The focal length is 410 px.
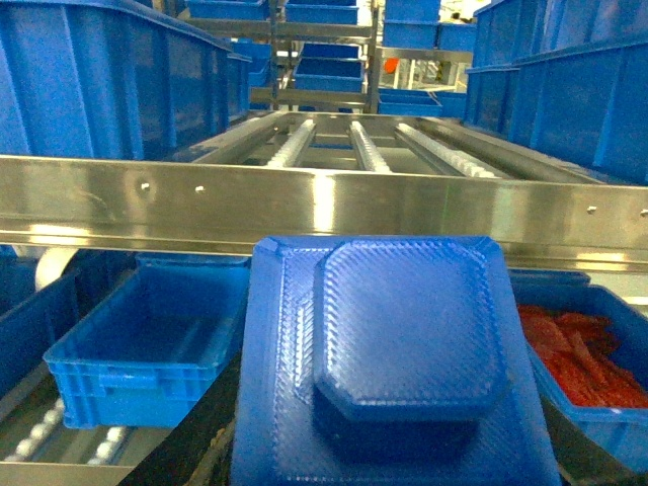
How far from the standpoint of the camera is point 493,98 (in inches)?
40.24

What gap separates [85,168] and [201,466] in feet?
1.437

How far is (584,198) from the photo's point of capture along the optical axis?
0.431 m

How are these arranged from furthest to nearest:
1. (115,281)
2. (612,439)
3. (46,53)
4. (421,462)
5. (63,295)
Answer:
1. (115,281)
2. (63,295)
3. (612,439)
4. (46,53)
5. (421,462)

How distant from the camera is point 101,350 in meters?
0.878

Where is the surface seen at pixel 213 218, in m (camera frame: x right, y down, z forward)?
(-0.127, -0.037, 0.432)

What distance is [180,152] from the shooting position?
476 millimetres

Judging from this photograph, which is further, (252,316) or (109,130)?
(109,130)

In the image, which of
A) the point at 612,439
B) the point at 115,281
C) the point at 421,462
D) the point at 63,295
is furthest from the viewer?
the point at 115,281

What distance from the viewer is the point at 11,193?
1.380ft

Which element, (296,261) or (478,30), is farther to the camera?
(478,30)

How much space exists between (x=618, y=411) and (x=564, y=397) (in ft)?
0.292

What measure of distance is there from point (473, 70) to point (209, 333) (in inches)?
38.23

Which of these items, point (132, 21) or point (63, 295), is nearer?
point (132, 21)

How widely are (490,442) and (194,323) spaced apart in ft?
3.696

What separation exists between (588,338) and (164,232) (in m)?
1.029

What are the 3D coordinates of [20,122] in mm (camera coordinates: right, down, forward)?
(-306, -129, 399)

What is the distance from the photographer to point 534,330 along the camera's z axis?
1.025 m

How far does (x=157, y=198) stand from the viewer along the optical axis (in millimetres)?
424

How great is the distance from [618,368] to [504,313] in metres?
1.094

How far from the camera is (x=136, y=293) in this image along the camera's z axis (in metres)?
1.026

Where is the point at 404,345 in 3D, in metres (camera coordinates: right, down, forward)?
(0.010, 0.014, 0.060)

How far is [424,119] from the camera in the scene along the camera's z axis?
126.0 cm
